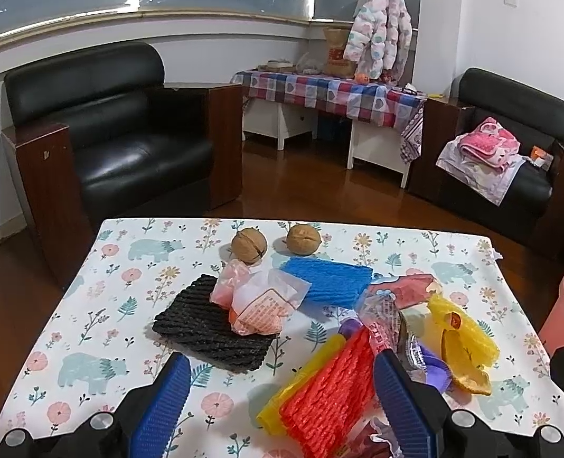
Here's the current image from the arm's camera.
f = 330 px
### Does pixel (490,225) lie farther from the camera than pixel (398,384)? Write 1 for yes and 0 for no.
1

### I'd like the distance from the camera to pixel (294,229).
13.7in

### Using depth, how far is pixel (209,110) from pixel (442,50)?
62.8in

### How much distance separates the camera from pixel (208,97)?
44.6in

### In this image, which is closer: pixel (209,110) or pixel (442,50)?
pixel (209,110)

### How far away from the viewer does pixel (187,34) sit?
64.0in

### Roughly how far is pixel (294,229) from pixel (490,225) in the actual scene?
57.0in

